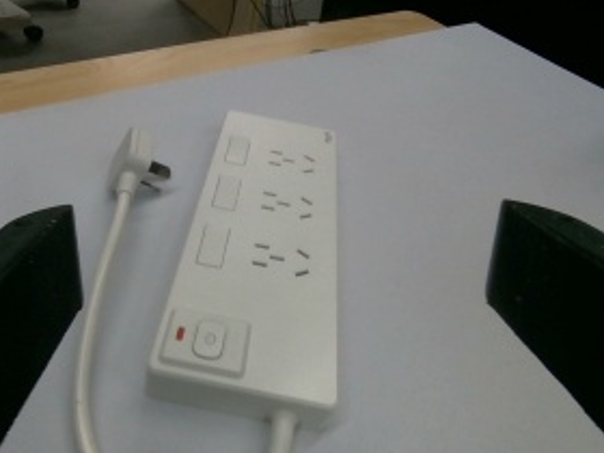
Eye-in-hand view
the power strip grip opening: 8.2 cm
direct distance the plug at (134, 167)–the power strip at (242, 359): 13.8 cm
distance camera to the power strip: 21.1 cm
